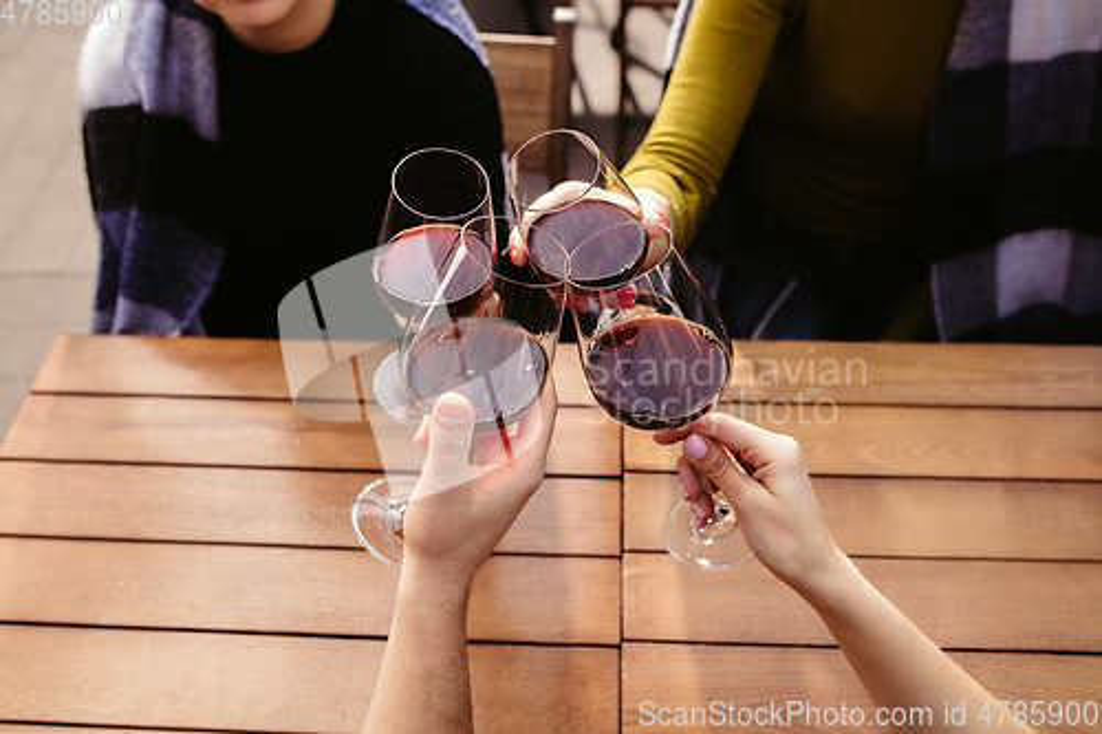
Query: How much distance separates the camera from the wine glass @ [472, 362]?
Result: 587 mm
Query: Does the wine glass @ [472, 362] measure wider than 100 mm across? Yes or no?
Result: no
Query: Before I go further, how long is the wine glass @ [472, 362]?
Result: 200 mm
